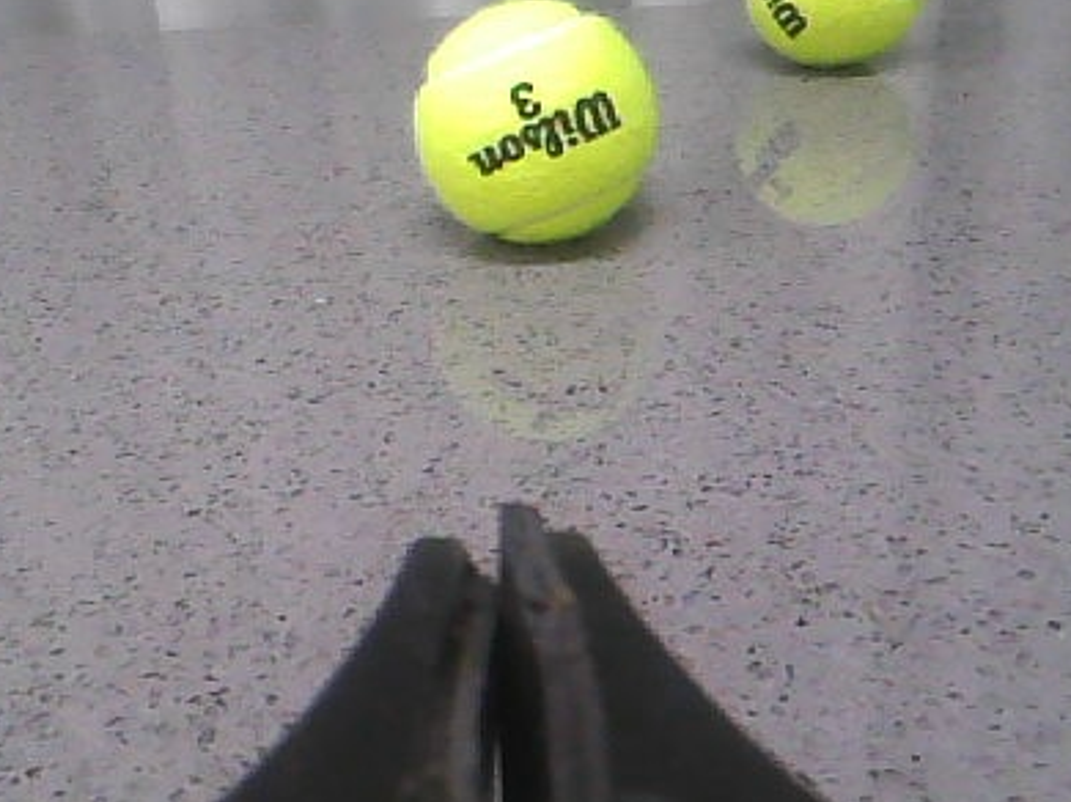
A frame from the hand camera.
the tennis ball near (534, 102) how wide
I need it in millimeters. Somewhere near 62 millimeters.
